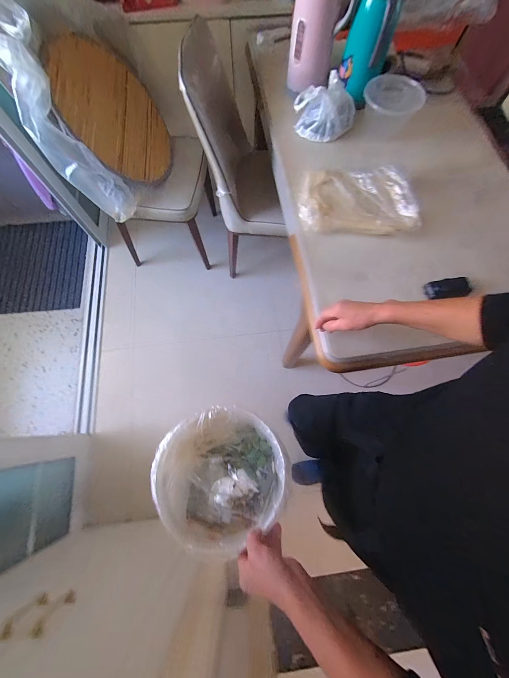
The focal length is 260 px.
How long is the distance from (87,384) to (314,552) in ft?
4.336

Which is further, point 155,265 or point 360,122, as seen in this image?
point 155,265

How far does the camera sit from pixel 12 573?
743mm

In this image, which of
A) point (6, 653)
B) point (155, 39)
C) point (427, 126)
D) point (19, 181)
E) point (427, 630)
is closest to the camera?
point (427, 630)

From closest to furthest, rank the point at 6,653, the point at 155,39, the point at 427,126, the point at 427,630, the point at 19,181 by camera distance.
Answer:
the point at 427,630
the point at 6,653
the point at 427,126
the point at 155,39
the point at 19,181

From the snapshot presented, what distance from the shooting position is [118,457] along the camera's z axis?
1.138 metres

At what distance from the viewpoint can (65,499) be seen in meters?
1.004

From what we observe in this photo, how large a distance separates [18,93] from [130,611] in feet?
4.629

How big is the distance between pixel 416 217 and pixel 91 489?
1508 millimetres

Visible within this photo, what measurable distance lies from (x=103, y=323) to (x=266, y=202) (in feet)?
3.872

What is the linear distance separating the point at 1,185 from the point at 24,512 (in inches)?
61.78

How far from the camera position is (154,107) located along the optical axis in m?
1.121

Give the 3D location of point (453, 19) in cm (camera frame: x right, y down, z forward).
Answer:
(70.8, -113.5, 90.7)

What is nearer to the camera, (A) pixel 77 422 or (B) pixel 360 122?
(B) pixel 360 122

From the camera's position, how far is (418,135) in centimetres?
80.5

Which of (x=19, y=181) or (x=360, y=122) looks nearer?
(x=360, y=122)

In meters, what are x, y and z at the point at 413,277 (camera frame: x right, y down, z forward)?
(0.419, -0.163, 0.671)

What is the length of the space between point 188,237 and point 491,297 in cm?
156.6

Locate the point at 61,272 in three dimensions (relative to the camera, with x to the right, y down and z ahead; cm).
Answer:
(-124.5, -43.0, 164.7)

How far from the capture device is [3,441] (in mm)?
812

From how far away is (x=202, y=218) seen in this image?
1.559m

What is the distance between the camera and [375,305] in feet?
1.615

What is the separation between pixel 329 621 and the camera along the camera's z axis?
30.8 cm
